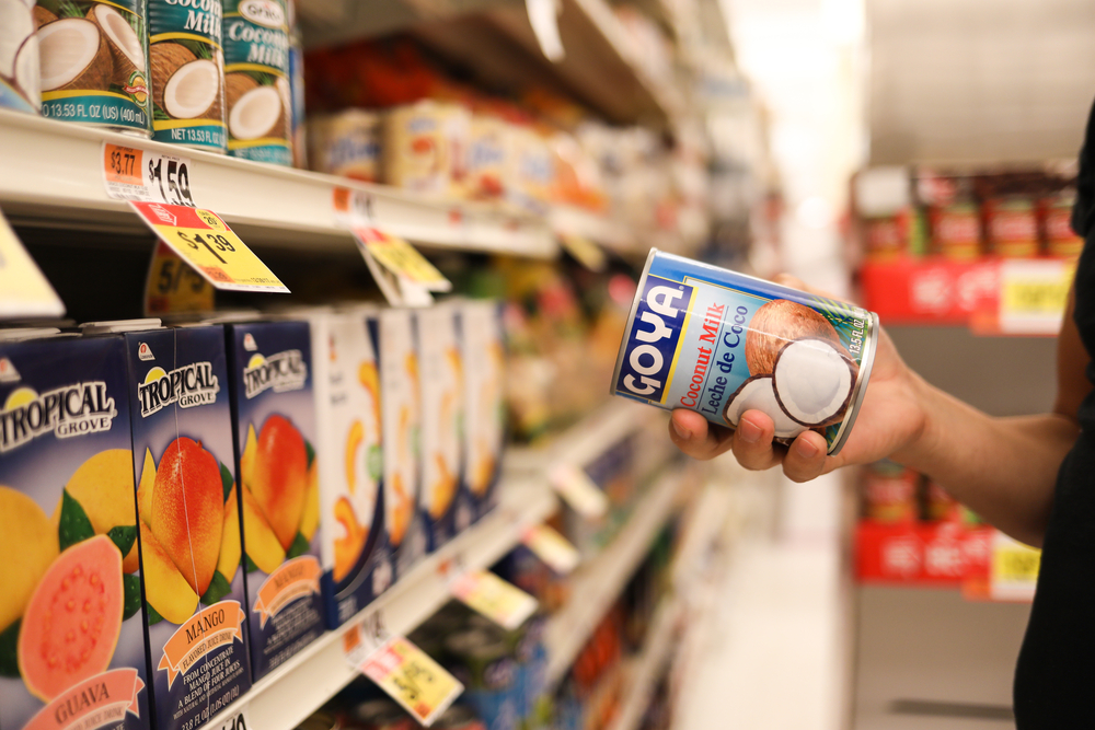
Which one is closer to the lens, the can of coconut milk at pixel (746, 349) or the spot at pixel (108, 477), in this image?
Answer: Of the two, the can of coconut milk at pixel (746, 349) and the spot at pixel (108, 477), the one nearest the camera is the spot at pixel (108, 477).
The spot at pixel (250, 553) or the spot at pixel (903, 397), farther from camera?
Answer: Comparing how far the spot at pixel (250, 553) and the spot at pixel (903, 397) are from the camera, the farther is the spot at pixel (903, 397).
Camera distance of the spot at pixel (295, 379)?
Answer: The camera sees the spot at pixel (295, 379) at a depth of 458 millimetres.
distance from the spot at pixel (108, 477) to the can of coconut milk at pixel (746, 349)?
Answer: The segment joining the spot at pixel (108, 477) and the can of coconut milk at pixel (746, 349) has a length of 275 millimetres.
